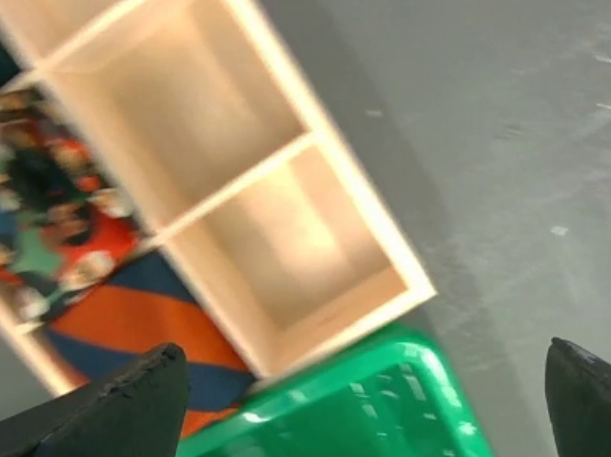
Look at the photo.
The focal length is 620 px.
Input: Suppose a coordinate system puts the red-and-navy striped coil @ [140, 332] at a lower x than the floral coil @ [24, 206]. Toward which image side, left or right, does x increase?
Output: left
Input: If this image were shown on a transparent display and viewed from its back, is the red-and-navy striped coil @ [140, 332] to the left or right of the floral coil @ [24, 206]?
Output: left
